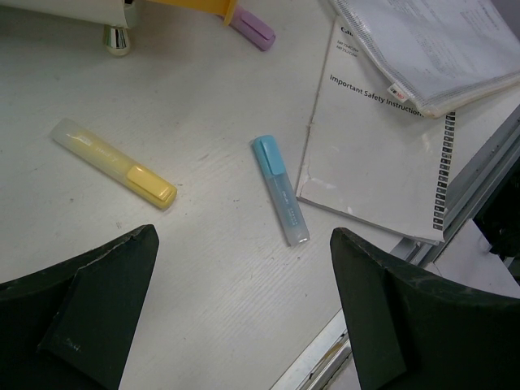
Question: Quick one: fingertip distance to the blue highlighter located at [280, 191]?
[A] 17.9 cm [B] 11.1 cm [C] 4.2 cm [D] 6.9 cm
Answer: A

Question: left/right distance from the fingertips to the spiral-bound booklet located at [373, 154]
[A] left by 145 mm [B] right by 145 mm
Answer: B

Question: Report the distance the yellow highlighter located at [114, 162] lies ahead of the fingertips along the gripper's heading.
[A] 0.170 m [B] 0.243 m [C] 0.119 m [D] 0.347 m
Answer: C

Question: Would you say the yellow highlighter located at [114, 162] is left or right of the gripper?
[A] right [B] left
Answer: B

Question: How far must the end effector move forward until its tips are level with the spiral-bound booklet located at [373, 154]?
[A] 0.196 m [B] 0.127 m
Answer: A

